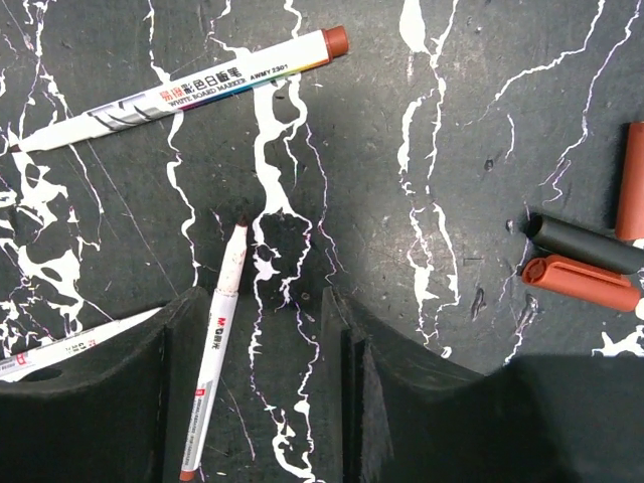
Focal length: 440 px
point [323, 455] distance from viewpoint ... 8.2 inches
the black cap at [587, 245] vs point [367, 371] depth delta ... 3.3 inches
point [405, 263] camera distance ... 7.1 inches
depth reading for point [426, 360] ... 3.3 inches
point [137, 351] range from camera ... 3.3 inches
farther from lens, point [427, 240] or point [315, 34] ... Point [427, 240]
